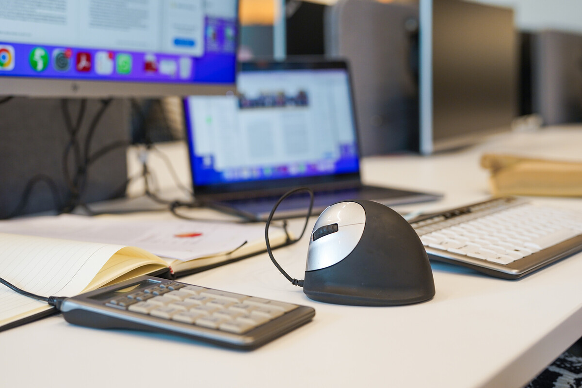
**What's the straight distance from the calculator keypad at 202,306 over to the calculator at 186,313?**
My estimate is 1.3 centimetres.

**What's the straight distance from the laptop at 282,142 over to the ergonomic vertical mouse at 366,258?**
My estimate is 45.3 centimetres.

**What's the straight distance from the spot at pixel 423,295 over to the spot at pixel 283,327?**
My estimate is 10.2 centimetres.

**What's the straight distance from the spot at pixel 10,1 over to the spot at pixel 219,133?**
My estimate is 28.9 centimetres.

